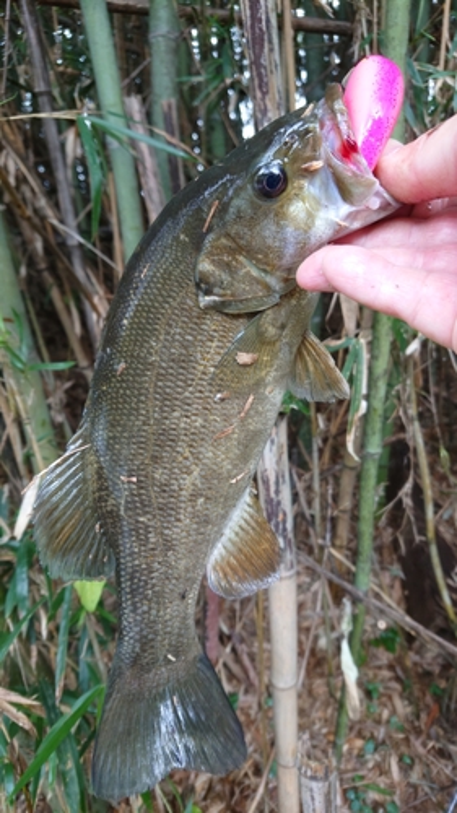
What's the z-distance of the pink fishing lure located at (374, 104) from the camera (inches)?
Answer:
11 in
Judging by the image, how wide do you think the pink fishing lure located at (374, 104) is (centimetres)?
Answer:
2 cm
